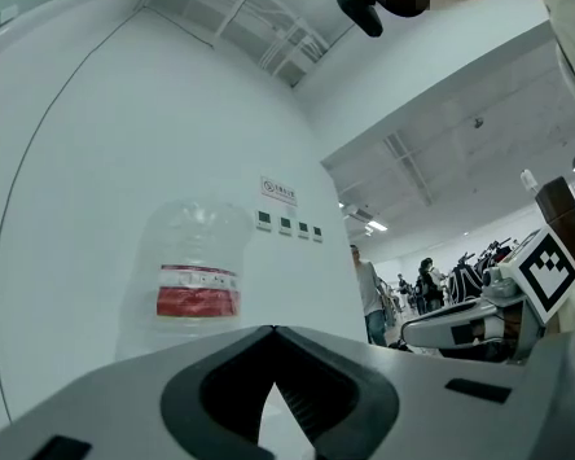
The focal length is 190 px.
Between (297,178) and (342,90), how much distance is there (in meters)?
1.13

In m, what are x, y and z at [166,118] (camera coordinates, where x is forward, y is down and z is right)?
(0.708, -0.496, -0.533)

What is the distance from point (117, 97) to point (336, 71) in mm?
1962

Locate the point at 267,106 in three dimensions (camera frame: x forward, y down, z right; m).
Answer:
(1.384, -0.972, -0.153)

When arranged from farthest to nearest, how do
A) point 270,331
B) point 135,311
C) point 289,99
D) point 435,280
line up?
point 435,280
point 289,99
point 135,311
point 270,331

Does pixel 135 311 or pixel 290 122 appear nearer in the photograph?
pixel 135 311

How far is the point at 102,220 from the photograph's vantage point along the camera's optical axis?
1.442 feet

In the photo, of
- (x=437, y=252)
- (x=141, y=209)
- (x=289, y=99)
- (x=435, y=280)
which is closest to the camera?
(x=141, y=209)

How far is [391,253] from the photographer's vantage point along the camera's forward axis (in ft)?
18.36

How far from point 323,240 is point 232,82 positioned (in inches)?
51.22

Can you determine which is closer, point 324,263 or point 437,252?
point 324,263

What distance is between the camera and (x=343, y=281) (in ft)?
4.00

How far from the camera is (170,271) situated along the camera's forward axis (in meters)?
0.35

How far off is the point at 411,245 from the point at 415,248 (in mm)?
137

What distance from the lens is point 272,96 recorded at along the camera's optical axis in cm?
153.6

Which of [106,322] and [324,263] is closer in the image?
[106,322]

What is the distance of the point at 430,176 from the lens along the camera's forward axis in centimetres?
404.0

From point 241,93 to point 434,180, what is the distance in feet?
16.39

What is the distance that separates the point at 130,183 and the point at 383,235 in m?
6.35

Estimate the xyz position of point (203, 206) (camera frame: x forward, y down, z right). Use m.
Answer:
(0.426, -0.054, -0.193)

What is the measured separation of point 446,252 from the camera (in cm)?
478.4

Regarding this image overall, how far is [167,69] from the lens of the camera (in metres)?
0.80

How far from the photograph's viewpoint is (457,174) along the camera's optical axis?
12.998 feet
